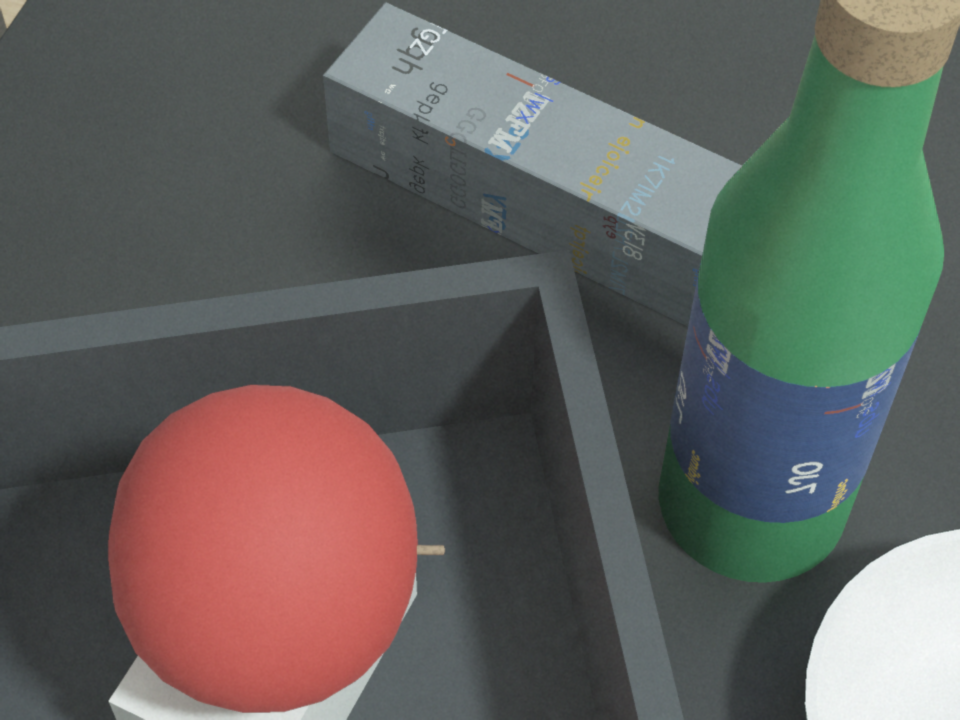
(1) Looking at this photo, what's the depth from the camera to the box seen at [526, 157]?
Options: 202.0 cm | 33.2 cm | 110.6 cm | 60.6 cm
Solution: 60.6 cm
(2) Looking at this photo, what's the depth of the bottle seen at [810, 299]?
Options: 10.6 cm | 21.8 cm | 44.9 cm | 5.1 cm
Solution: 44.9 cm
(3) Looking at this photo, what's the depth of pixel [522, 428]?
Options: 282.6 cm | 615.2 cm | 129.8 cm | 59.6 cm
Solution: 59.6 cm
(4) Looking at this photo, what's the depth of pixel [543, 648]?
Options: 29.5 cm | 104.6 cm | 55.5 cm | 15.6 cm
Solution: 55.5 cm
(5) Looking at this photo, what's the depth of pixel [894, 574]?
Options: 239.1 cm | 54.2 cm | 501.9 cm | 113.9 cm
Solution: 54.2 cm
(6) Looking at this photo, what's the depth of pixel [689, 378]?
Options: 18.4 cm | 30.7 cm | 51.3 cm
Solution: 51.3 cm
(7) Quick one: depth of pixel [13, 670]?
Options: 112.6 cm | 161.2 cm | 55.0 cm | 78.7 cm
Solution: 55.0 cm
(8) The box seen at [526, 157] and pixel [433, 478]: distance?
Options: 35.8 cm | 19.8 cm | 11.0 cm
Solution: 11.0 cm
